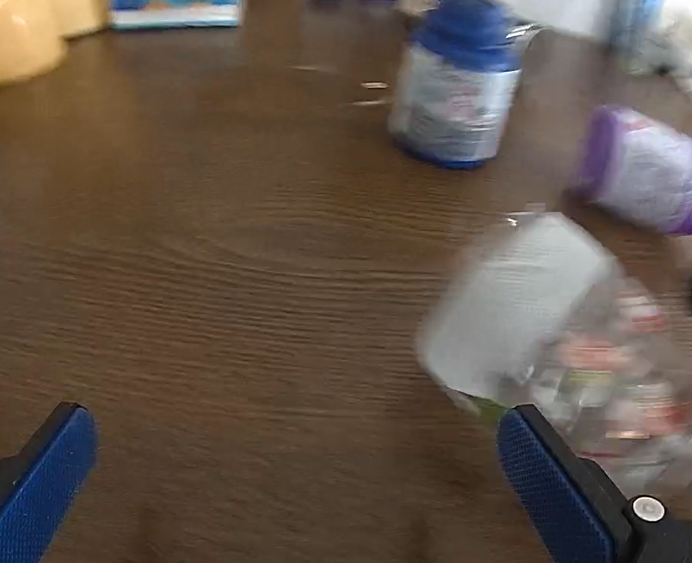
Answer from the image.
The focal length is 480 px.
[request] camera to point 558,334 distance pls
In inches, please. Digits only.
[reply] 4.7
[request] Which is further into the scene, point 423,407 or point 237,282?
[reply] point 237,282
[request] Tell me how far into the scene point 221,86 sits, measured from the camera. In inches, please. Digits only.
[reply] 12.5
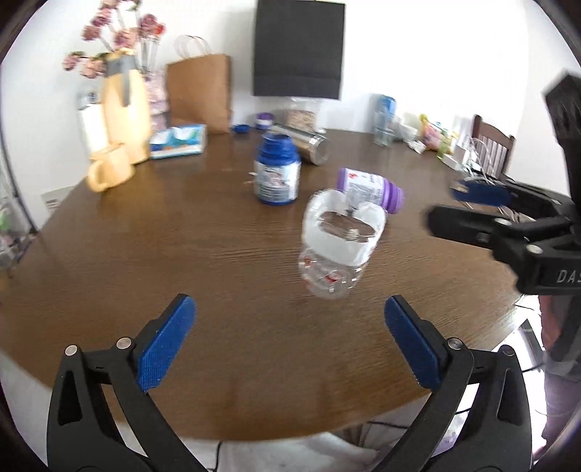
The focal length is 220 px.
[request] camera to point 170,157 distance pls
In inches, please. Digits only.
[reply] 18.7
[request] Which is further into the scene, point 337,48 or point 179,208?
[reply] point 337,48
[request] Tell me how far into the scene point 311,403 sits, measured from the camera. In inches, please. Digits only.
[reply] 5.4
